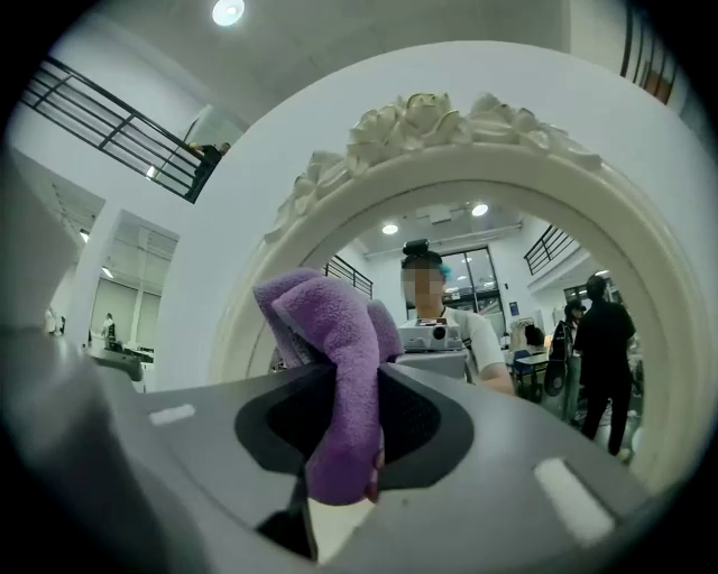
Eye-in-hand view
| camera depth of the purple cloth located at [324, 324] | 4.1 inches |
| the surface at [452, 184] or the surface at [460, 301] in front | the surface at [452, 184] |
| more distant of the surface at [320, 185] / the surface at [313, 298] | the surface at [320, 185] |
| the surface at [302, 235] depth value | 6.2 inches |
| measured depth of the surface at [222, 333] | 6.4 inches |
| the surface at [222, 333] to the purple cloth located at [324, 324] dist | 6.0 inches |
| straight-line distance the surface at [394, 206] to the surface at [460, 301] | 239.5 inches |
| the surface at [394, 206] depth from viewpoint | 6.0 inches |
